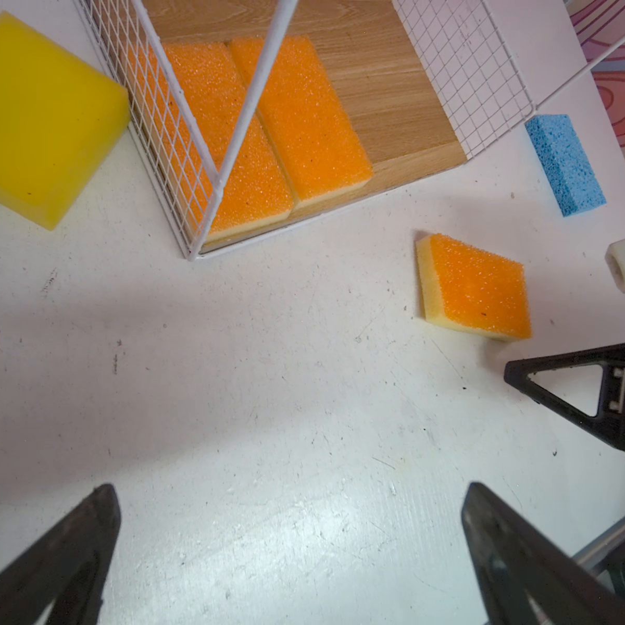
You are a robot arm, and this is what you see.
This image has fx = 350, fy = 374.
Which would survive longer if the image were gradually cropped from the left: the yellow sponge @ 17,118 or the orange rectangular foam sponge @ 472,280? The orange rectangular foam sponge.
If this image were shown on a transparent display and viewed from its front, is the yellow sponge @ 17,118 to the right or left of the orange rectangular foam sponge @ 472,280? Left.
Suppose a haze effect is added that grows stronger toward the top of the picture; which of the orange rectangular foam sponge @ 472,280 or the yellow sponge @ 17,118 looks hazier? The yellow sponge.
